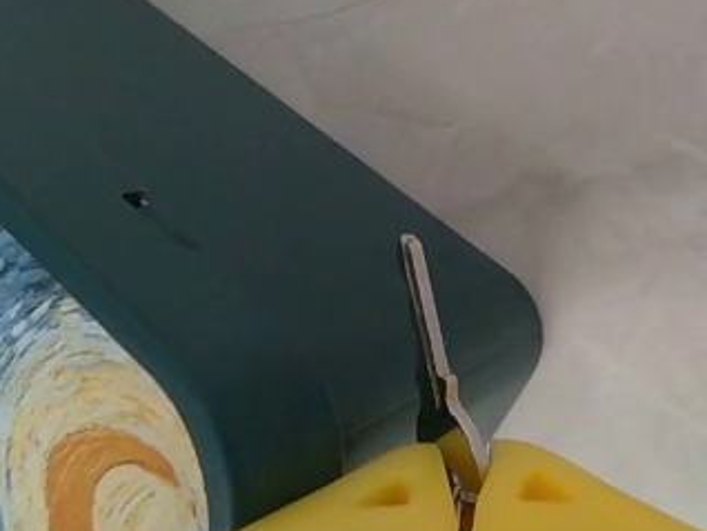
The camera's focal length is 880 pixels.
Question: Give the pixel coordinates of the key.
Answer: (434, 343)

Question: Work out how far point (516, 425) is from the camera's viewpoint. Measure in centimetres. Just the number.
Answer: 14.5

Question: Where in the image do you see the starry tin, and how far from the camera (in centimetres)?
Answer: (83, 232), 8.5 centimeters

